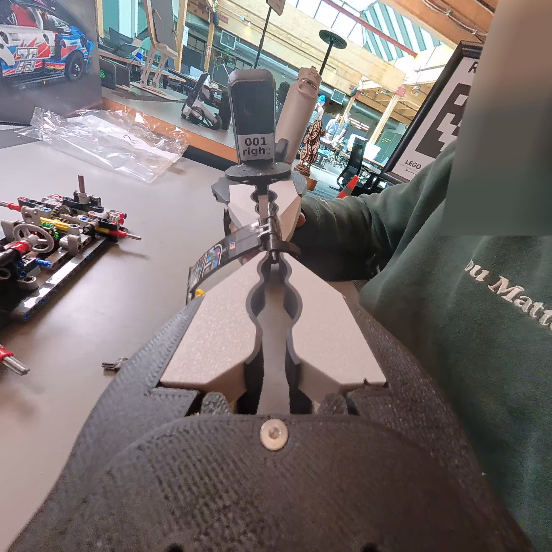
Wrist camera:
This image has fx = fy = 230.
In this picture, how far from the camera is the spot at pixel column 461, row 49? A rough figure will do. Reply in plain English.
I'd say 52 centimeters.
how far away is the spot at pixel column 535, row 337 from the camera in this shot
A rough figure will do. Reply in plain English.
18 centimeters or so.
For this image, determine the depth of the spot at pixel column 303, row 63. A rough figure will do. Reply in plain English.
Depth: 496 centimeters.
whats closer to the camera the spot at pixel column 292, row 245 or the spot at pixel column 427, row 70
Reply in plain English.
It's the spot at pixel column 292, row 245.
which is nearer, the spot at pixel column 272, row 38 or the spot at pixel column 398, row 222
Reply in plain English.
Looks like the spot at pixel column 398, row 222.
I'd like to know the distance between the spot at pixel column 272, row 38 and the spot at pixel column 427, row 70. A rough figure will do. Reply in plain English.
About 323 centimeters, straight-line.
